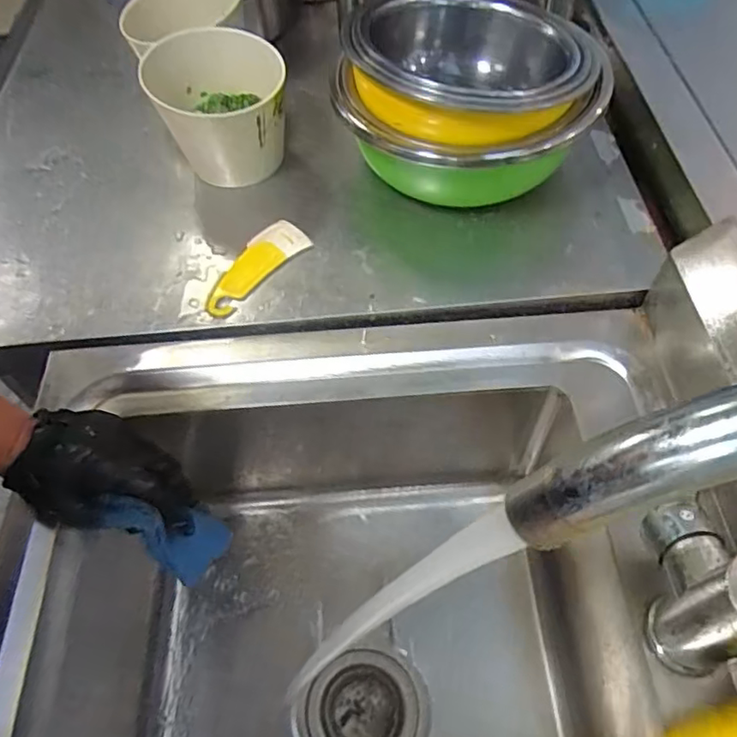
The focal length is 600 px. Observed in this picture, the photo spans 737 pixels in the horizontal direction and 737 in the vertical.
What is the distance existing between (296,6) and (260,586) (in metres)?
0.767

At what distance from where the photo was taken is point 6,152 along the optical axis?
714 mm

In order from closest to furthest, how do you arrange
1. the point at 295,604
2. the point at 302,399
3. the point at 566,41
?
1. the point at 302,399
2. the point at 566,41
3. the point at 295,604

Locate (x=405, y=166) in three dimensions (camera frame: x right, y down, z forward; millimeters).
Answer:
(35, -191, 573)

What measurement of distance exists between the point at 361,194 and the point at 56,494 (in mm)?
413

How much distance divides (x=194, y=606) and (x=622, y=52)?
821mm

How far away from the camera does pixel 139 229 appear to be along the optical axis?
2.086ft

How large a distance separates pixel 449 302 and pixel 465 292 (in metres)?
0.019

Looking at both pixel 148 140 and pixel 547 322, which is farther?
pixel 148 140

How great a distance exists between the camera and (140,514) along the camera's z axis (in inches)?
18.51

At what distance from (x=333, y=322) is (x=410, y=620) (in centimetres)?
32.5

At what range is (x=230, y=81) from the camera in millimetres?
657

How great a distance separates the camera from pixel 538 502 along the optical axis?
0.181 meters

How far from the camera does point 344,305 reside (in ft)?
1.881

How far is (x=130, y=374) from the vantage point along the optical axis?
1.827 feet

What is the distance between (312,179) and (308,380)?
0.816 ft

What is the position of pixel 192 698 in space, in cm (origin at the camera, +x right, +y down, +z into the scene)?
(-17.8, 33.4, 61.1)

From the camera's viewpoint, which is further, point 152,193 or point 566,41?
point 152,193

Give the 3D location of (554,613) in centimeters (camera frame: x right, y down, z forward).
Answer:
(19.0, 25.0, 61.8)

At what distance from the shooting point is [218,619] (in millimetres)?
648

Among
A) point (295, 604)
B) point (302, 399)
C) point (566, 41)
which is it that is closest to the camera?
point (302, 399)

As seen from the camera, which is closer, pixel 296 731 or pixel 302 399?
pixel 302 399

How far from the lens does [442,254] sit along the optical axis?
606 millimetres
